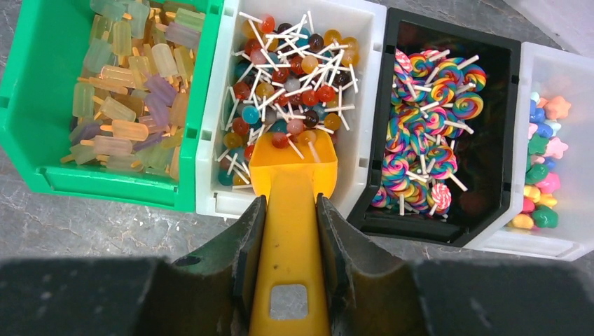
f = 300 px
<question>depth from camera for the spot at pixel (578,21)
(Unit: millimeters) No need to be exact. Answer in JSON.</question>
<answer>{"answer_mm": 345}</answer>
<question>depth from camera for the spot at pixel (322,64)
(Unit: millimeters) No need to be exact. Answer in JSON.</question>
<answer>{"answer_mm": 250}</answer>
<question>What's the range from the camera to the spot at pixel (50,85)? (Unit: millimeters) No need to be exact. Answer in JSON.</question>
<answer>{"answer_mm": 210}</answer>
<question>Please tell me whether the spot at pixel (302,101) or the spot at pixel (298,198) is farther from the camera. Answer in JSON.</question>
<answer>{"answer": "spot at pixel (302,101)"}</answer>
